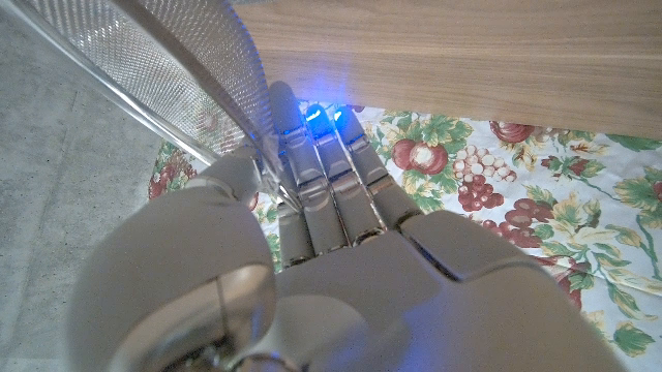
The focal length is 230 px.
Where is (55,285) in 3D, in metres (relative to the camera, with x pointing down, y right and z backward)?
(0.236, -0.737, -0.632)

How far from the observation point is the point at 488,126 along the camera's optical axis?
0.397 metres

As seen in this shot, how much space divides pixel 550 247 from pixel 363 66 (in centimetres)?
37.1

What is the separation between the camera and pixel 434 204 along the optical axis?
40.8 cm

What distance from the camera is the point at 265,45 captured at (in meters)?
0.373

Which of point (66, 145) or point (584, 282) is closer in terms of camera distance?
point (584, 282)

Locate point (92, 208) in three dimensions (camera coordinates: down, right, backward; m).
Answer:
(0.044, -0.670, -0.665)

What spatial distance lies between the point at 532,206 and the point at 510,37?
246 millimetres

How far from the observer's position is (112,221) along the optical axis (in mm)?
711

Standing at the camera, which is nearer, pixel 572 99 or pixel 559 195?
pixel 572 99

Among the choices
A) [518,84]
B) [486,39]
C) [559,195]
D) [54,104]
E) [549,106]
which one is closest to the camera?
[486,39]

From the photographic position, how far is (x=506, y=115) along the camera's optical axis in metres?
0.365

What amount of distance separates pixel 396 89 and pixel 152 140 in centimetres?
78.2

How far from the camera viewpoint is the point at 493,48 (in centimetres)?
24.9

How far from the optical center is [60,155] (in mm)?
592

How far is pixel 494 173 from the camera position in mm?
382

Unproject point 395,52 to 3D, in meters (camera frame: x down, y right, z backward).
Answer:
(-0.166, 0.090, -0.300)

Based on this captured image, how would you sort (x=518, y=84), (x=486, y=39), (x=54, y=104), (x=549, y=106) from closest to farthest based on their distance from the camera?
1. (x=486, y=39)
2. (x=518, y=84)
3. (x=549, y=106)
4. (x=54, y=104)

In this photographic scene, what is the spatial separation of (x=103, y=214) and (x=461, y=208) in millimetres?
939

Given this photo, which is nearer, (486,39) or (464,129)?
(486,39)

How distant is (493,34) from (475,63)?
46 millimetres

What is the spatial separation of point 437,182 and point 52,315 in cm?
103.0

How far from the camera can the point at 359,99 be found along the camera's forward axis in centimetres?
45.9
